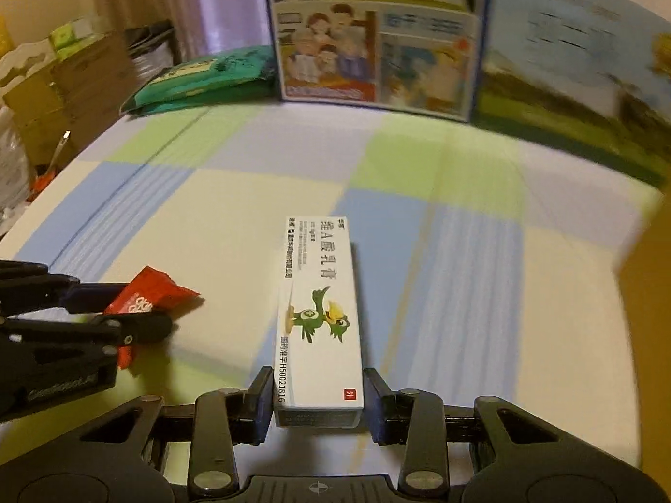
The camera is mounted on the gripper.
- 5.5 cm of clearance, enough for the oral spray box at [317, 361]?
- yes
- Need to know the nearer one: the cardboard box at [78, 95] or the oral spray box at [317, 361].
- The oral spray box is nearer.
